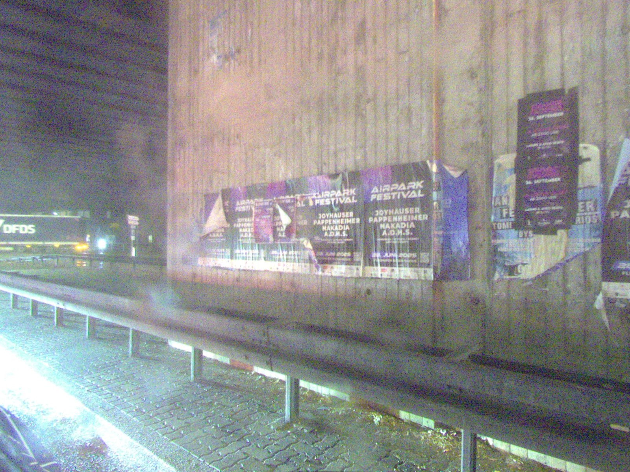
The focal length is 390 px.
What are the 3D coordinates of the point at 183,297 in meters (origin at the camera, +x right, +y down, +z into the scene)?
(-3.19, 1.46, 9.68)

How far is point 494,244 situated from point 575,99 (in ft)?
3.03

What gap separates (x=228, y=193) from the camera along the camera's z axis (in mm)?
4309

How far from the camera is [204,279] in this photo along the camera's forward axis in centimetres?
452

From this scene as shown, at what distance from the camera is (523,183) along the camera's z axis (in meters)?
2.35

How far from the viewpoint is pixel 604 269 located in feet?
6.85

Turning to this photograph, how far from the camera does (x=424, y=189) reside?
279 cm

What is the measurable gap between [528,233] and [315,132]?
6.25 ft

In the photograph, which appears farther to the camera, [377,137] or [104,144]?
[104,144]

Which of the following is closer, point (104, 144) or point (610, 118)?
point (610, 118)

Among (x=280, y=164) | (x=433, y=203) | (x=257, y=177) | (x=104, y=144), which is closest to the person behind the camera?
(x=433, y=203)

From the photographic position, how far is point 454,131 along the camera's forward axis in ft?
8.82

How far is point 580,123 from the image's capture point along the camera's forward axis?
7.13 ft

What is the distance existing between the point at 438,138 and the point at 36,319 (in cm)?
756

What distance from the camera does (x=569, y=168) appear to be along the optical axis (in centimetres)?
220

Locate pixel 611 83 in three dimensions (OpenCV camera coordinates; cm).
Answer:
(160, -80, 206)

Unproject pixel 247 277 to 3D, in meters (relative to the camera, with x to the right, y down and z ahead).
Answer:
(-0.68, 0.41, 4.04)

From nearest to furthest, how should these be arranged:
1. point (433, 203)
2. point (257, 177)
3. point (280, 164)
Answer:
point (433, 203) → point (280, 164) → point (257, 177)

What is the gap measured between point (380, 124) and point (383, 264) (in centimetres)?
106

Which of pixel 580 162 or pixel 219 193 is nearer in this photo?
pixel 580 162

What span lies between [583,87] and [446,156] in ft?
2.81

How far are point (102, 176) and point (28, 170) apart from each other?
3.17 m

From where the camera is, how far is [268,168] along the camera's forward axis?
3.85 m
